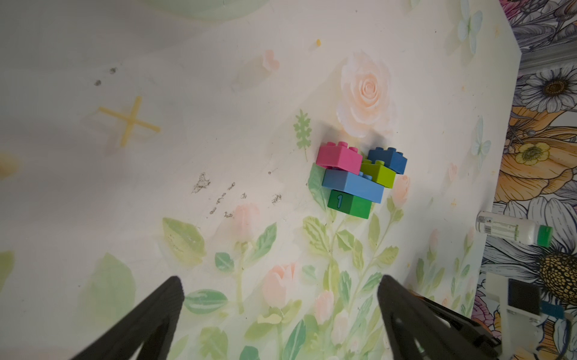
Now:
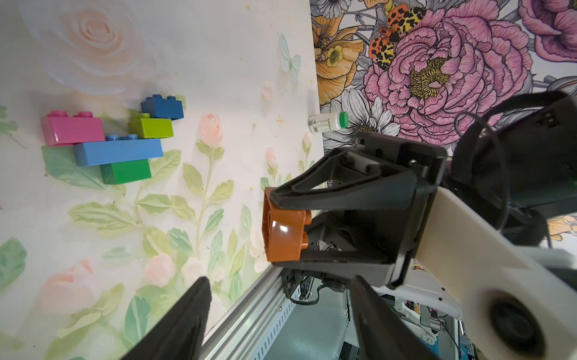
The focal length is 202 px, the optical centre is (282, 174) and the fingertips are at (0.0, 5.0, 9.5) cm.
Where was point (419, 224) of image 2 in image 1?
out of view
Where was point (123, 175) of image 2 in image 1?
[354, 208]
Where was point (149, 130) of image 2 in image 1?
[381, 177]
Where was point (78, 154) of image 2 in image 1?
[329, 177]
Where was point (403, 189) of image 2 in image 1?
out of view
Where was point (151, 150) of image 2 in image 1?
[376, 195]
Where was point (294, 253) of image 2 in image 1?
out of view
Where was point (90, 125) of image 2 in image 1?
[356, 159]
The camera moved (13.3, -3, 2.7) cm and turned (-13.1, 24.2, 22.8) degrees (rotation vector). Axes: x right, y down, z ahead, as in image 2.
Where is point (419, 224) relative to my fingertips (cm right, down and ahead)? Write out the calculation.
Match in image 1: out of view, so can't triangulate
Depth ~ 13.1 cm
Right of the camera = (x - centre x) * depth / focal length = (419 - 282) * 13.1 / 202 = 8.9 cm
Down from the camera = (y - centre y) * depth / focal length = (224 - 174) * 13.1 / 202 = 3.2 cm
Offset = (right, down, depth) - fingertips = (8.9, 3.2, 13.1) - (0.0, 5.0, 9.5) = (8.9, -1.8, 3.6) cm
Between the fingers? no
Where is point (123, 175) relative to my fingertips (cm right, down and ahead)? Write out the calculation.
Match in image 1: (354, 208)
Lens distortion: small
Without the rotation = (354, 208) rotated by (13.1, -24.2, -22.8) degrees = (266, 149)
Parallax in x = 266 - 123 = 143 px
Pixels from centre = 266 - 282 = -16 px
Depth = (focal length * move right - pixels from centre * move ahead) / parallax = (202 * 13.3 - (-16) * 2.7) / 143 = (2686.6 - (-43.2)) / 143 = 2729.8 / 143 = 19.1 cm
Right of the camera = (x - centre x) * depth / focal length = (123 - 282) * 19.1 / 202 = -15.0 cm
Down from the camera = (y - centre y) * depth / focal length = (175 - 174) * 19.1 / 202 = 0.1 cm
Offset = (right, down, depth) - fingertips = (-15.0, 0.1, 19.1) - (0.0, 5.0, 9.5) = (-15.0, -4.9, 9.6) cm
Between the fingers? no
